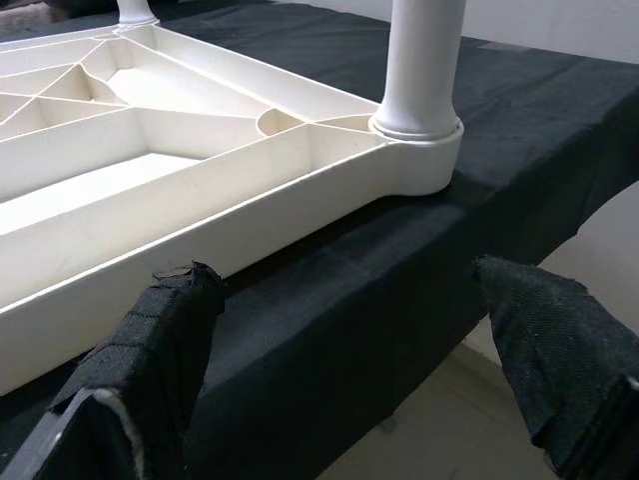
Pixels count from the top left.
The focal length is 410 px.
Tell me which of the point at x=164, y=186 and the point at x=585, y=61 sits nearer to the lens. The point at x=164, y=186.
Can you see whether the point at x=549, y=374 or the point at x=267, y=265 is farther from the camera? The point at x=267, y=265.
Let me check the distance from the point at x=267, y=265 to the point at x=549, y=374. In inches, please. 5.8 in.
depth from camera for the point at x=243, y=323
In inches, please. 6.8 in.
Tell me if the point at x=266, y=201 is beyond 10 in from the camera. No.
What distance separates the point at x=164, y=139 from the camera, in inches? 11.3 in.
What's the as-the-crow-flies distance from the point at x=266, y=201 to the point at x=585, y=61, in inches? 18.2 in.
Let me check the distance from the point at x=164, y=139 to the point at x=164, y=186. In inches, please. 4.3 in.
